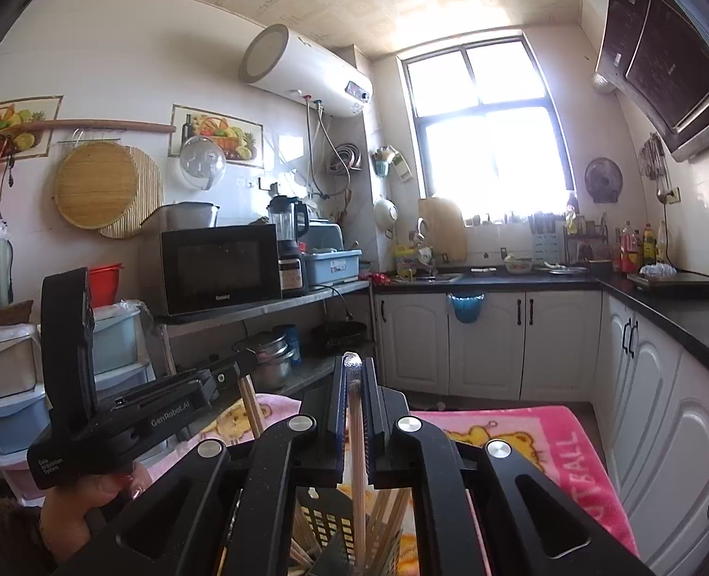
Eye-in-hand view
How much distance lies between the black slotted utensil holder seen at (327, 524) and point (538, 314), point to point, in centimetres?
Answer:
134.2cm
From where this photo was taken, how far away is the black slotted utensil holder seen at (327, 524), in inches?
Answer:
8.6in
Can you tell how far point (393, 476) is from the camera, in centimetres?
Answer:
6.4cm
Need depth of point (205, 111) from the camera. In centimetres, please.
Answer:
115.2cm
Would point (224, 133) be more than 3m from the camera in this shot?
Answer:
nope
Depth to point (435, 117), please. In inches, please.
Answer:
77.3in
